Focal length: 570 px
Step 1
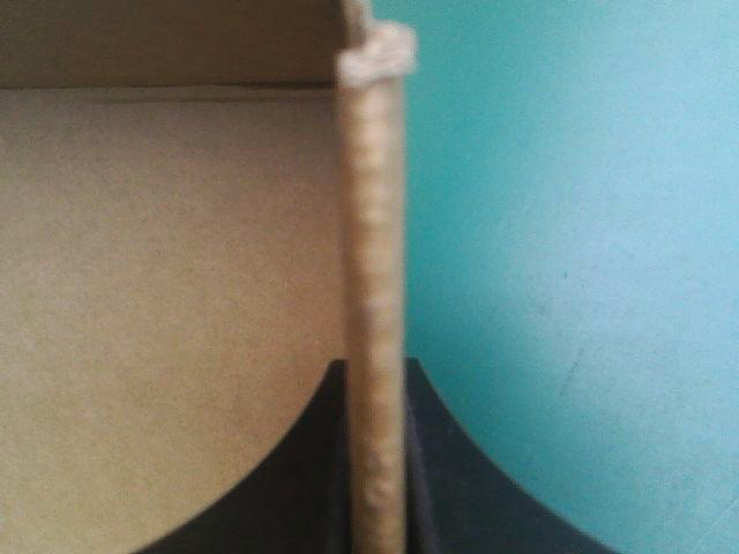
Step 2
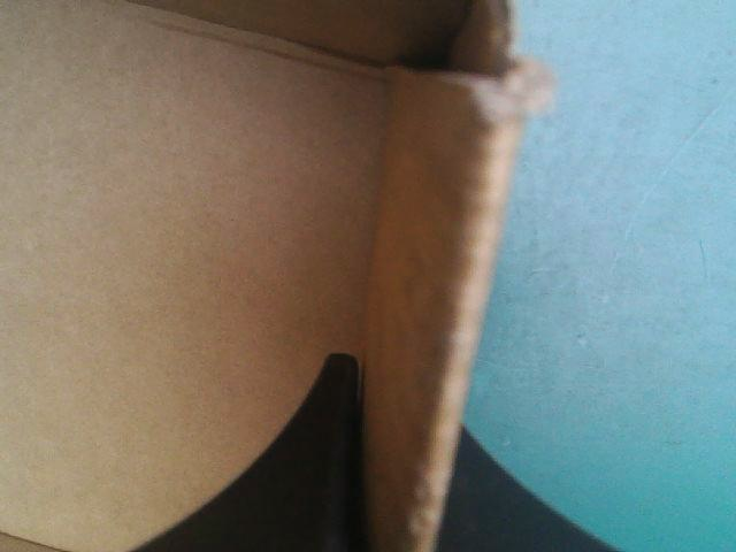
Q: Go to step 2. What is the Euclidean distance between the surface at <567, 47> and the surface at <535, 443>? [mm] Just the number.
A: 131
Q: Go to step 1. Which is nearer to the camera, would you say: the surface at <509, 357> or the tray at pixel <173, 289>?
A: tray at pixel <173, 289>
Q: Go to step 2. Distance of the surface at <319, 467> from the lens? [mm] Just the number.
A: 78
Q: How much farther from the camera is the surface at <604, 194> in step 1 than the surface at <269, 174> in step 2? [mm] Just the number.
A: 120
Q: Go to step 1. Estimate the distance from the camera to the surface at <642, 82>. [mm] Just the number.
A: 310
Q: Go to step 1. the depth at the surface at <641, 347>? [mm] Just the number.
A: 276
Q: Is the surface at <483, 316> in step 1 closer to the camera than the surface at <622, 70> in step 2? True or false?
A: false
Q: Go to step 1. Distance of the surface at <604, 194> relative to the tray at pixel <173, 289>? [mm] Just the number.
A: 224
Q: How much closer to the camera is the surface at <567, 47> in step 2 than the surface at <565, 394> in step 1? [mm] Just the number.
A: 105
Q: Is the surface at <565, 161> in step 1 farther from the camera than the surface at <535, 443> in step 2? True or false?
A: true
